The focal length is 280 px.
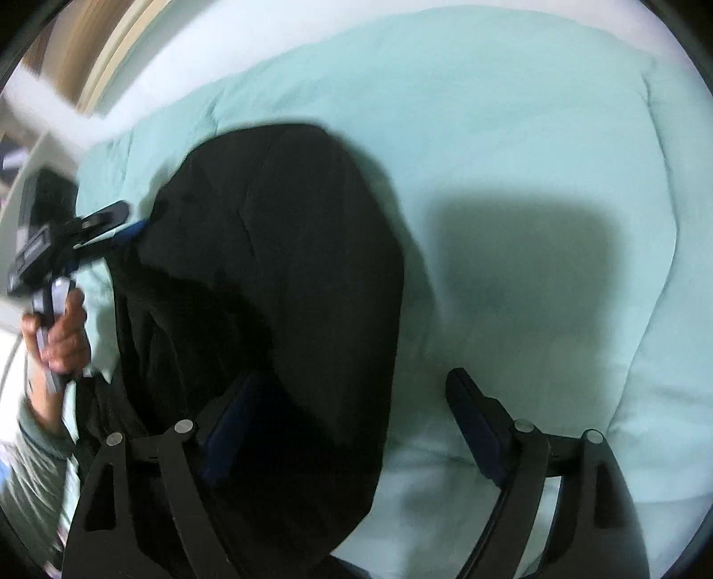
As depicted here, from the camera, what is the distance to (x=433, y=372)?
0.423ft

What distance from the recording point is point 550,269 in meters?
0.103

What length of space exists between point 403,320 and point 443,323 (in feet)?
0.069

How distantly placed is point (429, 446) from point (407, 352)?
5.1 cm

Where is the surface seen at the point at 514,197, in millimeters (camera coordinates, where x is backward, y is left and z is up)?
(-111, -78, 51)

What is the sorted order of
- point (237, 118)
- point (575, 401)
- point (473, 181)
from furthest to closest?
point (237, 118) → point (473, 181) → point (575, 401)

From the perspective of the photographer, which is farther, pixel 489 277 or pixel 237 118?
pixel 237 118

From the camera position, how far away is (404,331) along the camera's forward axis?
0.138 m

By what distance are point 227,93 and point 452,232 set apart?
0.349 m

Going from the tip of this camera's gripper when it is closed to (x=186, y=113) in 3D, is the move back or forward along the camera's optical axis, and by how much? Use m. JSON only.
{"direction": "forward", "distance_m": 0.168}

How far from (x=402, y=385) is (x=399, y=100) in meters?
0.173

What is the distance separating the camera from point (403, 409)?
13.1cm

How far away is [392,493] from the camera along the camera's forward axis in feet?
0.400

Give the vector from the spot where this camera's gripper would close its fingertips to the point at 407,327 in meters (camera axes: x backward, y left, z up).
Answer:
(-0.008, -0.025, 0.023)

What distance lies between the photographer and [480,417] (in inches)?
3.32

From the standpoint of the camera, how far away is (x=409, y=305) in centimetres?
13.7

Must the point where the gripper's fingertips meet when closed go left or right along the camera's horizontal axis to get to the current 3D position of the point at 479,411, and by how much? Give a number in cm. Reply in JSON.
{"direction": "right", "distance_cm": 4.4}

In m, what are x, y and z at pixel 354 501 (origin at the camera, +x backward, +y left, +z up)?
(-0.113, 0.001, -0.103)

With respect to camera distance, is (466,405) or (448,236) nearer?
(466,405)

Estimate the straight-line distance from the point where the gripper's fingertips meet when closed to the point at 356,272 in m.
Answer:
0.050

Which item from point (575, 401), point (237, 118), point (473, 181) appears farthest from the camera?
point (237, 118)

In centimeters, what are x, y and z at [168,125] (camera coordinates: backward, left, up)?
(-32.0, 33.2, 31.0)

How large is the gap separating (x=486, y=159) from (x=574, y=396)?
125 millimetres

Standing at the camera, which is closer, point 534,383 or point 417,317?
point 534,383

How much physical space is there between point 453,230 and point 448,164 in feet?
0.122

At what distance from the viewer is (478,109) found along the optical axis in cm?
11.7

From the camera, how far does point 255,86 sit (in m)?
0.226
